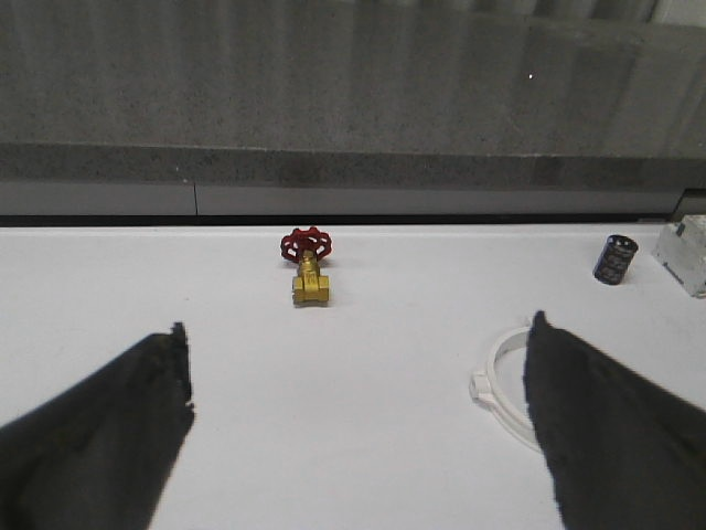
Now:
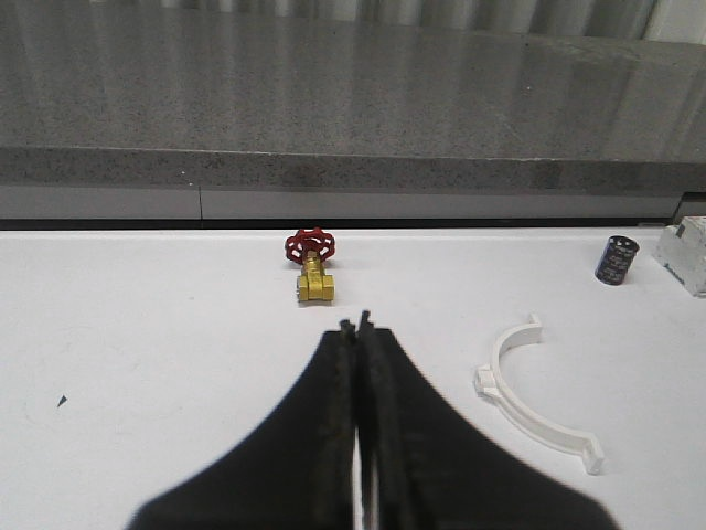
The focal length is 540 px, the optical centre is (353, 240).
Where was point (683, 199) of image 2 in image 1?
[684, 195]
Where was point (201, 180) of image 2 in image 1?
[195, 177]
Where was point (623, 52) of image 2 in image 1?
[628, 36]
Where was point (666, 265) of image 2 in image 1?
[665, 264]
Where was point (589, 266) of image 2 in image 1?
[588, 265]
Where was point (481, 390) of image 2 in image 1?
[476, 396]
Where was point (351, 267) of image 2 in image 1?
[348, 266]
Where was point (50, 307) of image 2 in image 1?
[43, 308]
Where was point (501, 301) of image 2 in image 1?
[498, 302]
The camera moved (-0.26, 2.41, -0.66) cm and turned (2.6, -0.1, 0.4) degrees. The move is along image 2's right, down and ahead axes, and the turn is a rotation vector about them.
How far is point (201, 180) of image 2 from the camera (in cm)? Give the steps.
Match in image 1: (195, 177)
Lens distortion: small
Corrected for the turn = (195, 177) rotated by (-2.6, 0.1, -0.4) degrees = (196, 203)
Shift in y = 203 - 180 = 23 px
Pixels from centre = 203 - 240 = -37 px
Depth = (focal length · move down - pixels from centre · move ahead) / shift = (540 · 2.41 - (-37) · (-0.66)) / 23 = (1301.4 - 24.42) / 23 = 1276.98 / 23 = 55.5 cm
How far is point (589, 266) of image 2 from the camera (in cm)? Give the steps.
Match in image 1: (588, 265)
Lens distortion: small
Corrected for the turn = (588, 265) rotated by (-2.6, 0.1, -0.4) degrees = (590, 288)
Shift in y = 288 - 266 = 22 px
Pixels from centre = 288 - 240 = 48 px
Depth = (focal length · move down - pixels from centre · move ahead) / shift = (540 · 2.41 - 48 · (-0.66)) / 22 = (1301.4 - (-31.68)) / 22 = 1333.08 / 22 = 60.6 cm
